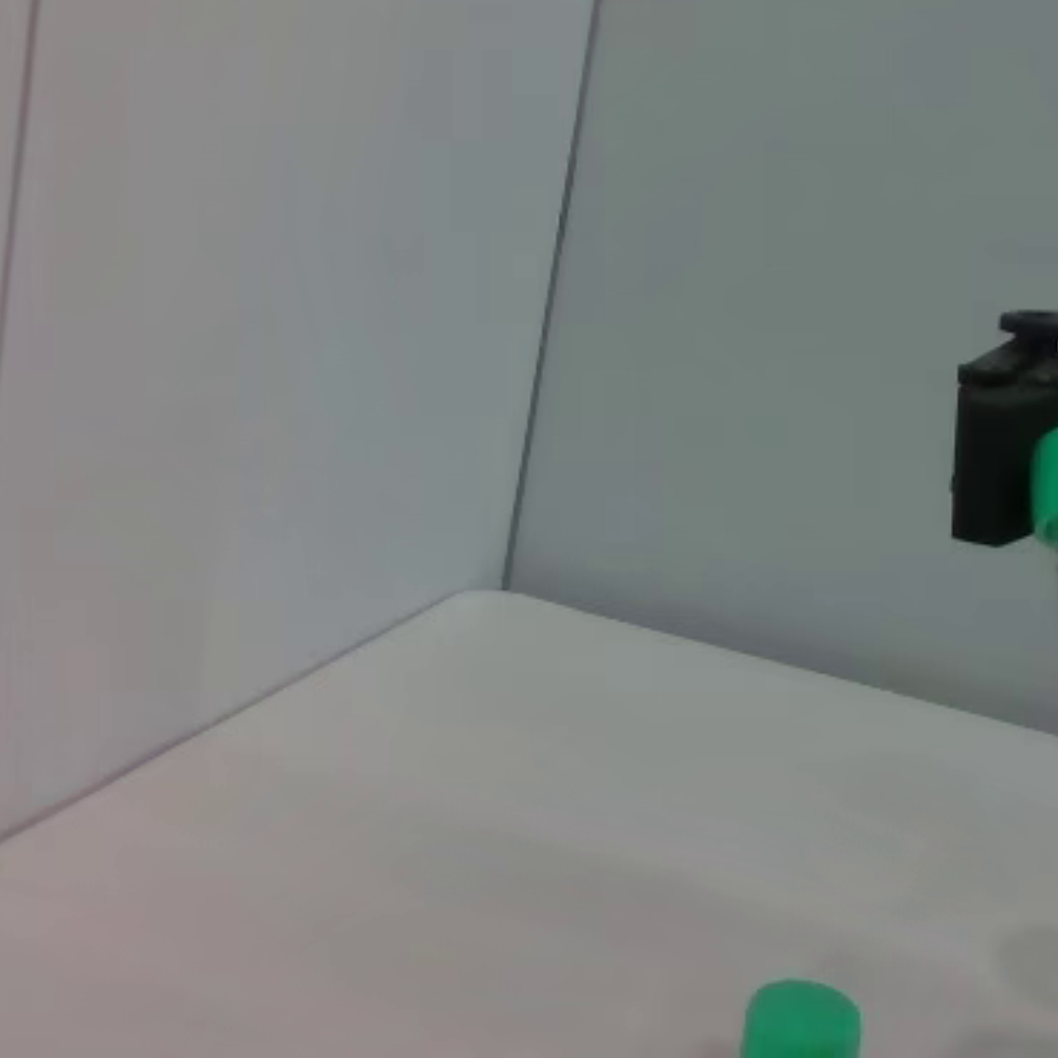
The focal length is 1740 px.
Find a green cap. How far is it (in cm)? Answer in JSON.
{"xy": [798, 1016], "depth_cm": 30.6}
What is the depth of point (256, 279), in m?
0.610
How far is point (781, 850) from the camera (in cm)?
65.3
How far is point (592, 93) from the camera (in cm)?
85.6
